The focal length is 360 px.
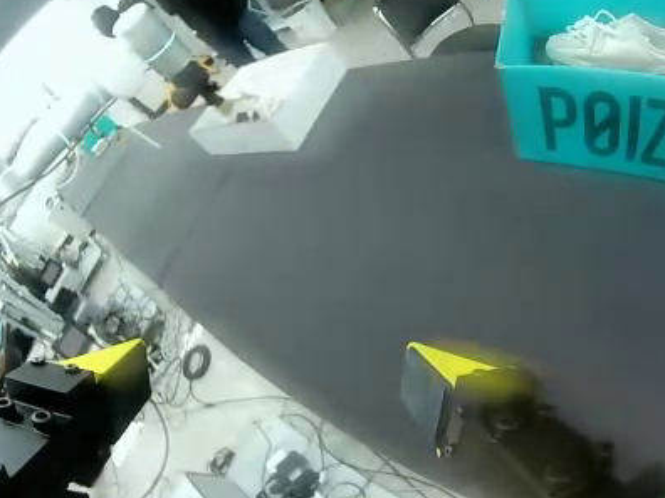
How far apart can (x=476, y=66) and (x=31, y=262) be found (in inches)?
168.93

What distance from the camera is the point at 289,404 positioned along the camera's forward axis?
1.295 m

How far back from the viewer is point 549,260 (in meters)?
0.367

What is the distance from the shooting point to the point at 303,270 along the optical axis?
561 millimetres

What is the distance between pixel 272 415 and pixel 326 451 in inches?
13.35

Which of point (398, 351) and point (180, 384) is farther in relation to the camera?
point (180, 384)

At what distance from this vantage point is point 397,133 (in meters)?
0.612

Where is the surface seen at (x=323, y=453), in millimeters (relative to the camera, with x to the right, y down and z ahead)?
(-8, 673, 1028)

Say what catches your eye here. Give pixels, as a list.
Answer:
- teal shoebox (628, 114)

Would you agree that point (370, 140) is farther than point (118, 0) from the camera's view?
No

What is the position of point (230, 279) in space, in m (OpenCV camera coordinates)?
(-0.188, 0.058, 0.641)

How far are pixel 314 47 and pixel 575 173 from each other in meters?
0.670

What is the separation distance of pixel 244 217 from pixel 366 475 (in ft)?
2.784

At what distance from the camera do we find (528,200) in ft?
1.371

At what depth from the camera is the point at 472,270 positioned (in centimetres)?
41.7

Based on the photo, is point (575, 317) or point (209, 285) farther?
point (209, 285)

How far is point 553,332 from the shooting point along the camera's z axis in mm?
327

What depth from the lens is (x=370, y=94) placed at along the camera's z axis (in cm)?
71.8
